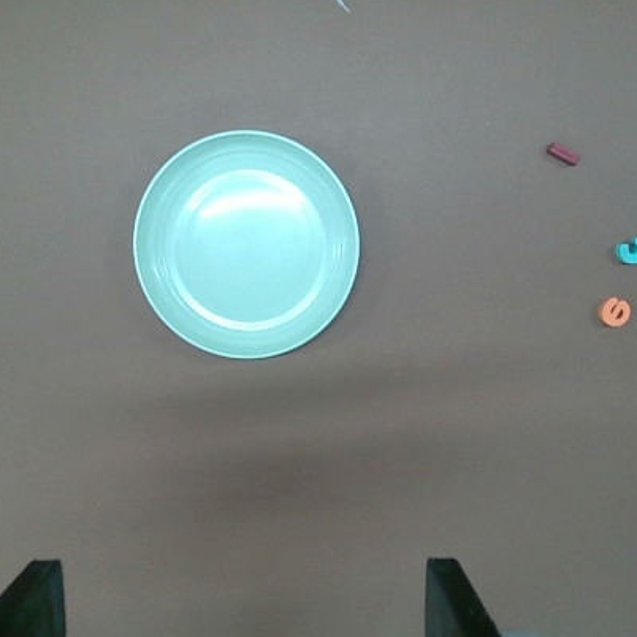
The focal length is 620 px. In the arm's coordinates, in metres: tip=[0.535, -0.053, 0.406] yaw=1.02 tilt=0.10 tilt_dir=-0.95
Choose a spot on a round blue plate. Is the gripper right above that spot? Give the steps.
Round blue plate: at (246, 225)
Where the gripper would land: (291, 328)
Gap right in the image ≈ -0.040 m
Gap up in the image ≈ 0.092 m
Image right, in the arm's axes = (cos(yaw), sin(yaw)) = (cos(1.02), sin(1.02)) = (0.523, 0.852)
Image up, in the arm's axes = (-sin(yaw), cos(yaw)) = (-0.852, 0.523)
Move = gap right · image right + gap up · image up = -0.040 · (0.523, 0.852) + 0.092 · (-0.852, 0.523) = (-0.099, 0.014) m
New position = tip + move = (0.535, -0.053) + (-0.099, 0.014) = (0.436, -0.039) m
Distance to move = √((-0.099)² + 0.014²) = 0.100 m
Lined up (within 0.02 m)? 0.100 ≥ 0.02, so no
